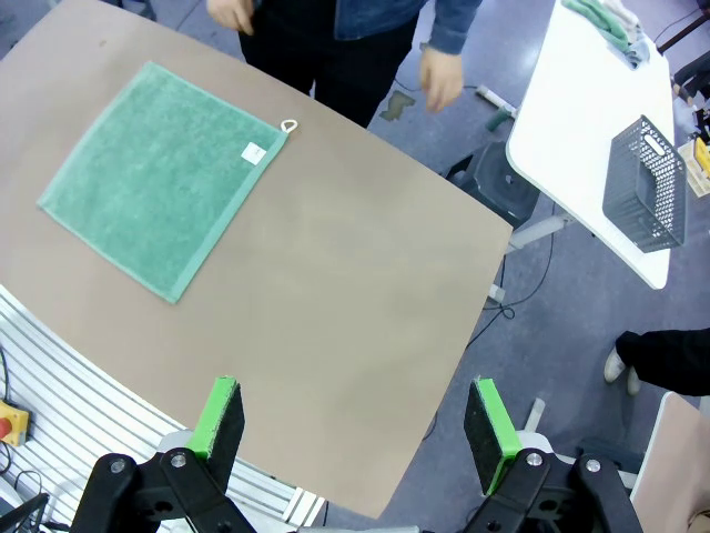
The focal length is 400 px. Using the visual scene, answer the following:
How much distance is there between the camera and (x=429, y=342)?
666 millimetres

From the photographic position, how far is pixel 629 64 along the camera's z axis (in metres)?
1.041

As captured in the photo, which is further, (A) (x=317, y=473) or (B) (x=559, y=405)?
(B) (x=559, y=405)

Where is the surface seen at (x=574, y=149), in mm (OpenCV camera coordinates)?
(537, -312, 854)

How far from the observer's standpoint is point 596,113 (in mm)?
912

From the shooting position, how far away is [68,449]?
0.592 m

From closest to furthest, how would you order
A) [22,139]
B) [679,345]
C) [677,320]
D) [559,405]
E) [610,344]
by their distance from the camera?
1. [22,139]
2. [679,345]
3. [559,405]
4. [610,344]
5. [677,320]

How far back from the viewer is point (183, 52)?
0.661 m

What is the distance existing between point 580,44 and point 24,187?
149.7cm

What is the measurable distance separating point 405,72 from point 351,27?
1.387 m

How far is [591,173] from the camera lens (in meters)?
0.856

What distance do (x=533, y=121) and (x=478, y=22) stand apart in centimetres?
178.1

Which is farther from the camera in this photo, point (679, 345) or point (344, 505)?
point (679, 345)

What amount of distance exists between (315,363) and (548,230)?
0.829 meters

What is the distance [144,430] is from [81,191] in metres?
0.450

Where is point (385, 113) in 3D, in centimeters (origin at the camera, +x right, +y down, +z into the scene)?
(13.5, -75.8, 177.1)

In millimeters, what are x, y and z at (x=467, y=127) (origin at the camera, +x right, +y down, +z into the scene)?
(561, -750, 1879)

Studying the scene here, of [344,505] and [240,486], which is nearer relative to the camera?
[344,505]

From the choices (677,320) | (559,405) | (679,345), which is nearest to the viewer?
(679,345)

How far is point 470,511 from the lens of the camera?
4.999 feet

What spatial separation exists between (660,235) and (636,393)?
5.151ft

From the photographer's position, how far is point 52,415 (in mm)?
596

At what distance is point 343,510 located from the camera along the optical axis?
1432 mm
